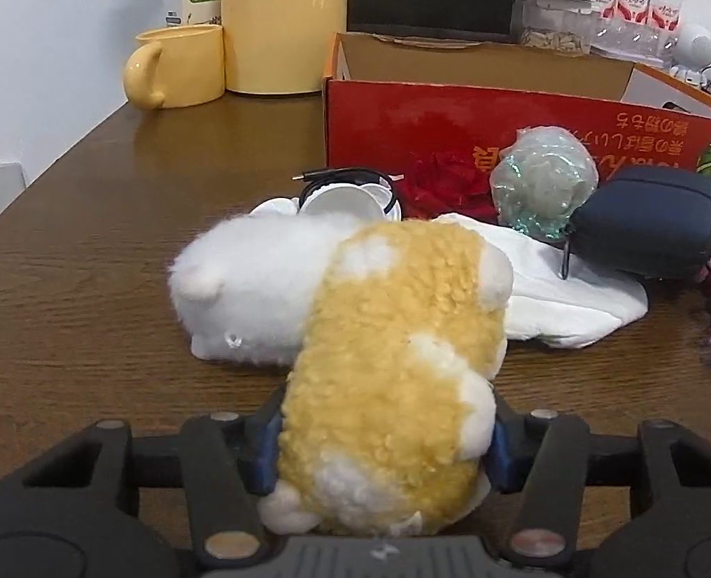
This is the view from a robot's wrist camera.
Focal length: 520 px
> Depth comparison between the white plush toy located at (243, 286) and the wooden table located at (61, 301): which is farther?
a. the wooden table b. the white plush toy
a. the wooden table
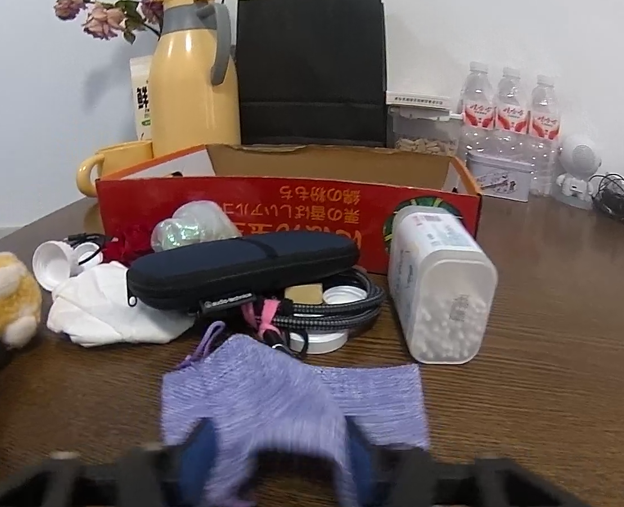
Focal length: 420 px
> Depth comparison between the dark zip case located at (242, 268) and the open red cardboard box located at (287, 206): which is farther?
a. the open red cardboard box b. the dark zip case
a. the open red cardboard box
